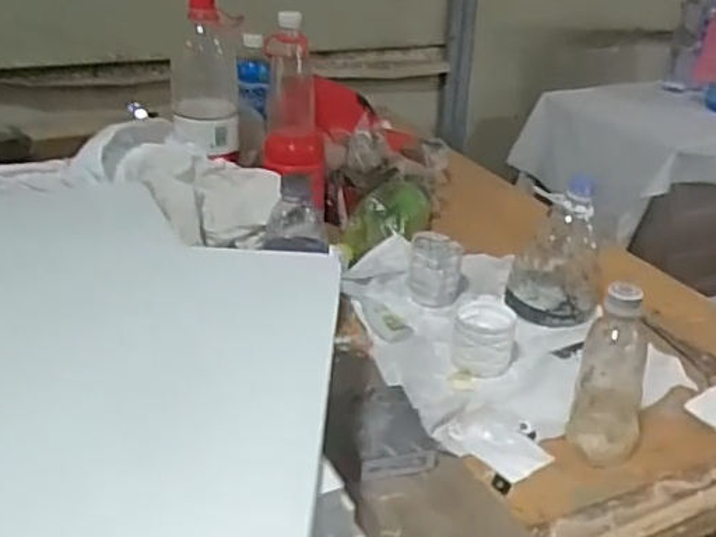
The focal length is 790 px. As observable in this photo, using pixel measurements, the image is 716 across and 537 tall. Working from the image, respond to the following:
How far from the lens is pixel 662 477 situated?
27.22 inches

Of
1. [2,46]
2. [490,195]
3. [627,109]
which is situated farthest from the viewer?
[627,109]

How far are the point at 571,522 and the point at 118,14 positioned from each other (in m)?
1.468

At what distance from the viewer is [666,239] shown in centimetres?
154.3

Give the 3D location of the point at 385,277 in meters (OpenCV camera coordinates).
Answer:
(0.033, 0.011, 0.945)

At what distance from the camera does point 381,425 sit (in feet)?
2.290

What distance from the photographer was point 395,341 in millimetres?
846

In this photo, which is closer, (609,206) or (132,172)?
(132,172)

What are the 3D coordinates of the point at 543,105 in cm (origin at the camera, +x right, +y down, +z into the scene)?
(39.5, -34.7, 166.6)

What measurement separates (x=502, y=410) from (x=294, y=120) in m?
0.535

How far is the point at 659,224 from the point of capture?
1.523 metres

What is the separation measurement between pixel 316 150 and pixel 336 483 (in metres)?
0.627

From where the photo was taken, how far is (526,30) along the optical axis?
1786 mm

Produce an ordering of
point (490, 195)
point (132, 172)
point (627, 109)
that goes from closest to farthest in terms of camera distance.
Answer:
point (132, 172), point (490, 195), point (627, 109)

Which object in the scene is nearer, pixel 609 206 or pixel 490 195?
pixel 490 195

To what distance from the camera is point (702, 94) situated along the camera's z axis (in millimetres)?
1698

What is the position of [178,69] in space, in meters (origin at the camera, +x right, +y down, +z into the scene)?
(-0.225, -0.250, 0.994)

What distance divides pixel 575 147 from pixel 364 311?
2.964 ft

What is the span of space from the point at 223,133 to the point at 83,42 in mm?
789

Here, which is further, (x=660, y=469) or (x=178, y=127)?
(x=178, y=127)

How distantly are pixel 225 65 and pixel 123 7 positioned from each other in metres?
0.871

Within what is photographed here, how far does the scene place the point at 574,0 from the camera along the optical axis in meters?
2.638

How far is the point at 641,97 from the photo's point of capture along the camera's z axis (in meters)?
1.675
